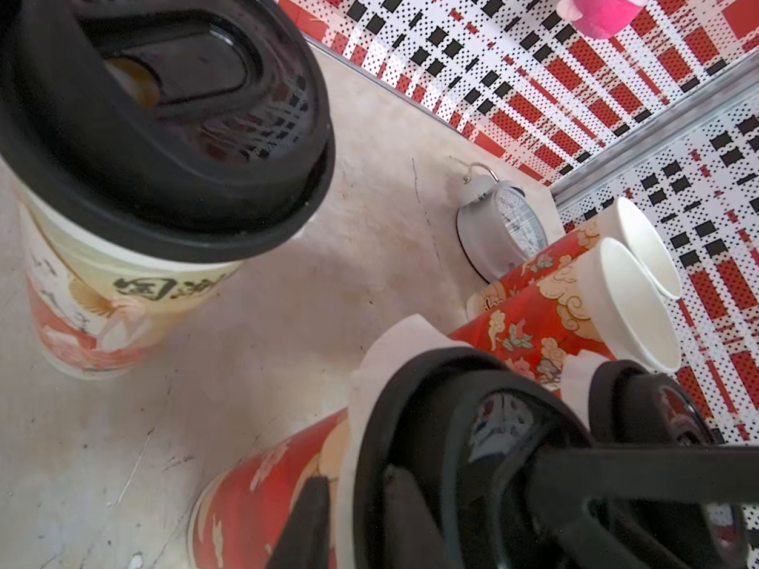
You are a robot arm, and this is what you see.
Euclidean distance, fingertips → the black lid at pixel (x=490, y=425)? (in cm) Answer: 3.6
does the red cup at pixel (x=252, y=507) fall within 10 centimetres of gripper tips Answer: Yes.
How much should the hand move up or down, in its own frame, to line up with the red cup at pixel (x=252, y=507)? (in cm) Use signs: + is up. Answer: -5.7
